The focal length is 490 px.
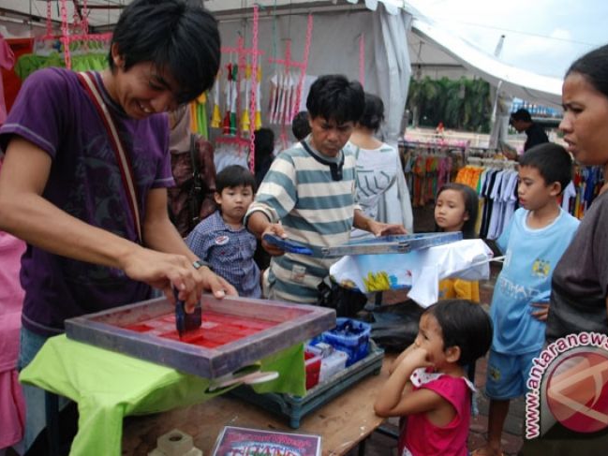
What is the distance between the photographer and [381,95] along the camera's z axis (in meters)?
5.57

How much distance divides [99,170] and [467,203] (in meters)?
2.36

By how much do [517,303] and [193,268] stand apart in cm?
199

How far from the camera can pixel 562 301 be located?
4.74 ft

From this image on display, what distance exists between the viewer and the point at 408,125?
1369cm

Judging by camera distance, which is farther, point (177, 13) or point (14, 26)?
point (14, 26)

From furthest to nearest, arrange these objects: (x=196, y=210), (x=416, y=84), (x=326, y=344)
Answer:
1. (x=416, y=84)
2. (x=196, y=210)
3. (x=326, y=344)

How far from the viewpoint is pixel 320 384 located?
175cm

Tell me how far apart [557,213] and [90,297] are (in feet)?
7.64

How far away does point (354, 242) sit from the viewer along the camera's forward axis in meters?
2.34

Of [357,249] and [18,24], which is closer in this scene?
[357,249]

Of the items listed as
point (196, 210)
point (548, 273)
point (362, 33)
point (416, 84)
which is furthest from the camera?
point (416, 84)

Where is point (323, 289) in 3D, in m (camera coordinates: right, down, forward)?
(0.10, 0.31, 2.42)

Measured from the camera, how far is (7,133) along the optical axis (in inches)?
46.2

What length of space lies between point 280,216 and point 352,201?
457 millimetres

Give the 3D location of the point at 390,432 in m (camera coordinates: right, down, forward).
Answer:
(0.48, 1.14, 2.72)

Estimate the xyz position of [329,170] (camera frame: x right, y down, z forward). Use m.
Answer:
(0.12, -0.28, 2.36)

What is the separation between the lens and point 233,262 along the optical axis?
10.6 ft

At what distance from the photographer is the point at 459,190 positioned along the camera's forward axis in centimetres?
310

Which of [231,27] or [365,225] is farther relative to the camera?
[231,27]

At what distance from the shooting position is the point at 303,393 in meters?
1.51

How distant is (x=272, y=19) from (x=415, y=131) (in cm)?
770

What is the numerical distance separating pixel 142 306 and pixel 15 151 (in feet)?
1.67
